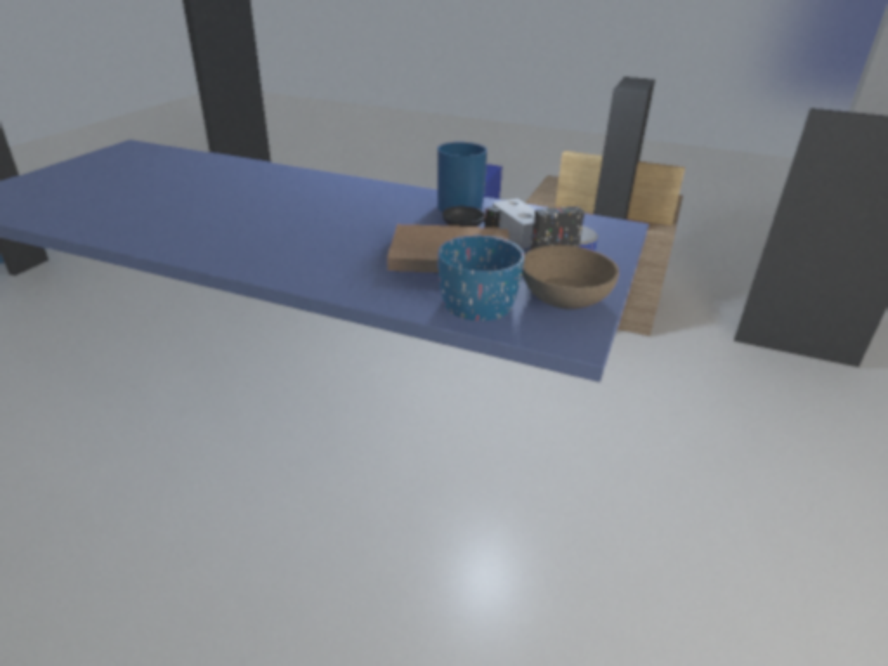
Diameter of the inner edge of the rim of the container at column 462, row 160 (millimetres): 100 millimetres
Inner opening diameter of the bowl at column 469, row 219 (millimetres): 85 millimetres
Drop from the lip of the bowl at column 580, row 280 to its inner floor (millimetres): 50 millimetres
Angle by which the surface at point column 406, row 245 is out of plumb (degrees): 90 degrees
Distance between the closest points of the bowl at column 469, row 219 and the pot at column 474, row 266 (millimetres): 208 millimetres
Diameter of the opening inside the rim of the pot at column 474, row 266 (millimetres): 130 millimetres
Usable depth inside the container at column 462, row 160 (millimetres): 127 millimetres
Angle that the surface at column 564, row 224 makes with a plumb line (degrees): 0 degrees
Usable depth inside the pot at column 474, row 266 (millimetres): 85 millimetres
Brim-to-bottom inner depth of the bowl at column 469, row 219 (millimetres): 25 millimetres
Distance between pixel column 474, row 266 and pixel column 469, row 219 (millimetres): 284 millimetres
